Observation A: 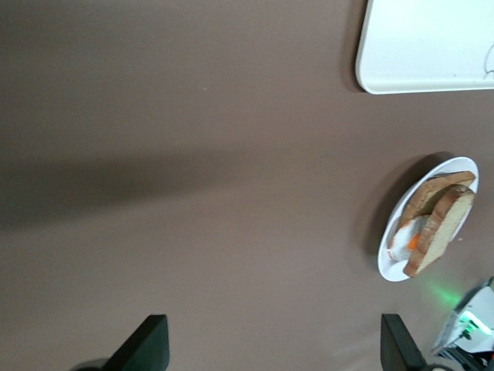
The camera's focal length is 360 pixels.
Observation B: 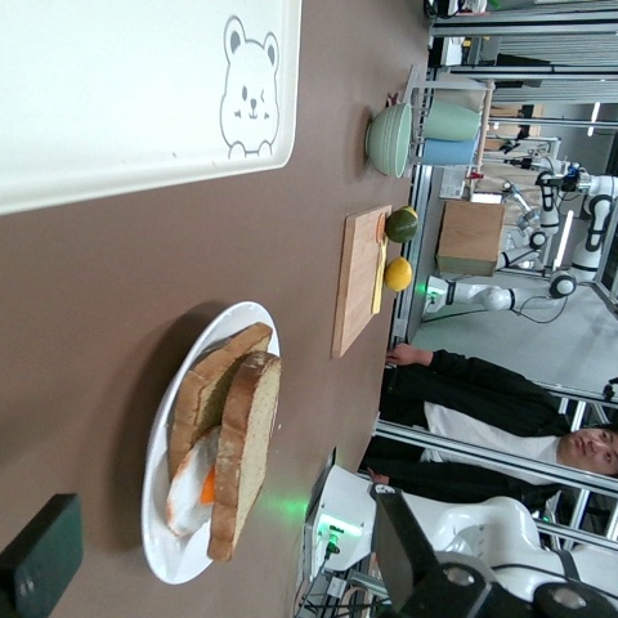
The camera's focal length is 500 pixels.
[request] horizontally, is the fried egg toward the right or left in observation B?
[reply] left
